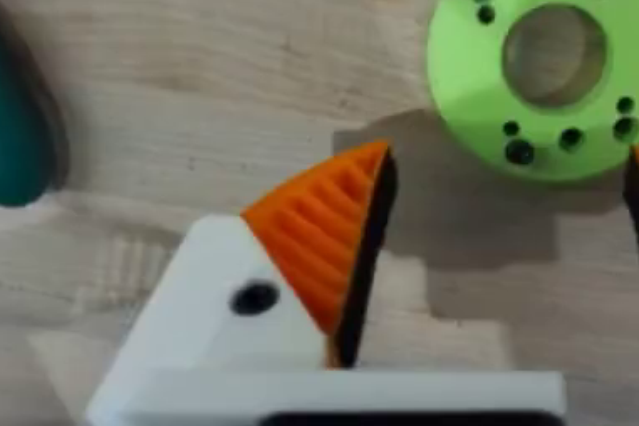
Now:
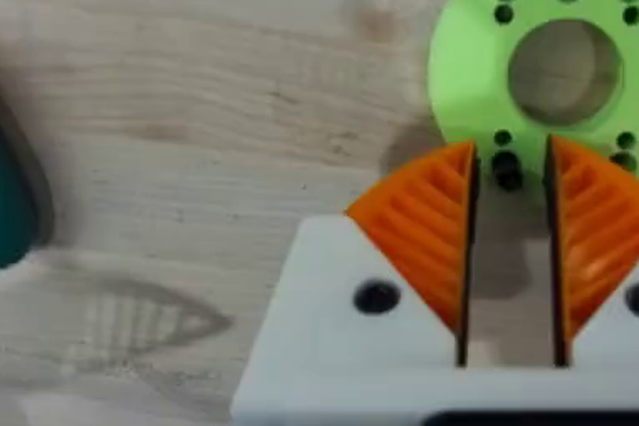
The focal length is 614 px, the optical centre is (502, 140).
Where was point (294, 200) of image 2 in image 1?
[300, 151]
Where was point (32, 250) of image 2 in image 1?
[48, 191]
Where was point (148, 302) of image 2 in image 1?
[157, 247]
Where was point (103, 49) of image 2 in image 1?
out of view
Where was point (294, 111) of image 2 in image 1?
[303, 65]
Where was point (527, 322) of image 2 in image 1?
[519, 276]
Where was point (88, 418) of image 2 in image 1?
[95, 357]
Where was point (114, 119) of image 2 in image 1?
[131, 68]
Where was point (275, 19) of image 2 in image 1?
out of view
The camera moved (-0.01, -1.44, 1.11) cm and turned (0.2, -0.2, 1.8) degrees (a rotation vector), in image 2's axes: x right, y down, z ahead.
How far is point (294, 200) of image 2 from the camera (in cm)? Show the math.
Match in image 1: (300, 151)
Lens distortion: small
With the camera's turn undone = (300, 151) rotated by (-0.2, 0.2, -1.8) degrees = (303, 159)
Disparity in y = 159 - 200 = -41 px
Pixels from centre = 159 - 140 = 19 px
Depth = (focal length * move down - pixels from centre * move ahead) / disparity = (614 * (-1.44) - 19 * 1.11) / (-41) = (-884.16 - 21.09) / (-41) = -905.25 / (-41) = 22.1 cm
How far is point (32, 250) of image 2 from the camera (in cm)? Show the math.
Match in image 1: (48, 191)
Lens distortion: small
With the camera's turn undone = (48, 191) rotated by (-0.2, 0.2, -1.8) degrees = (53, 207)
Disparity in y = 207 - 250 = -43 px
Pixels from centre = 207 - 140 = 67 px
Depth = (focal length * move down - pixels from centre * move ahead) / disparity = (614 * (-1.44) - 67 * 1.11) / (-43) = (-884.16 - 74.37) / (-43) = -958.53 / (-43) = 22.3 cm
